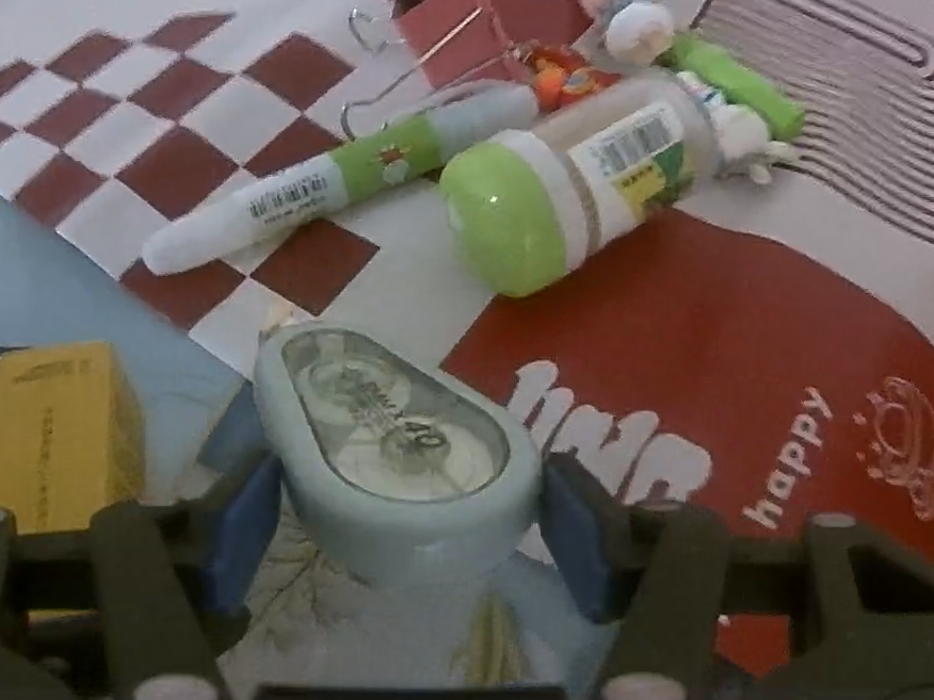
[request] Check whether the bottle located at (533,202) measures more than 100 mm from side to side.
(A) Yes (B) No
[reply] B
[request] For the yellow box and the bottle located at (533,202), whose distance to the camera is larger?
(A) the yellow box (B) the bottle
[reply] B
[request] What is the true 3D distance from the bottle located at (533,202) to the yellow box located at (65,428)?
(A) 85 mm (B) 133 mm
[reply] B
